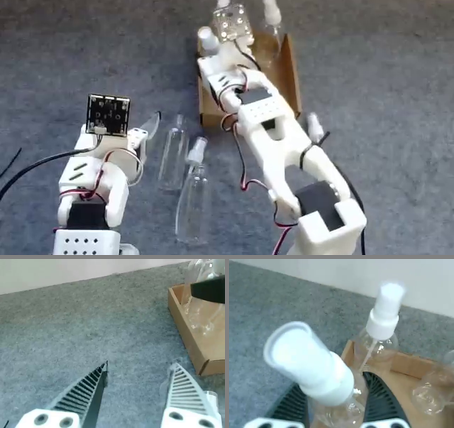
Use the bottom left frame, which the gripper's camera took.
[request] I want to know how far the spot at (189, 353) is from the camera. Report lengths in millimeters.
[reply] about 230 millimetres
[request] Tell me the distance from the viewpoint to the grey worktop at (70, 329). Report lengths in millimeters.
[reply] about 318 millimetres
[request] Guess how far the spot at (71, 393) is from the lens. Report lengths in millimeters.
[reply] about 95 millimetres
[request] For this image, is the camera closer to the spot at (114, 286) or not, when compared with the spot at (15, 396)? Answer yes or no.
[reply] no
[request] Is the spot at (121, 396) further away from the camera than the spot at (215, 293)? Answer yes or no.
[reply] yes
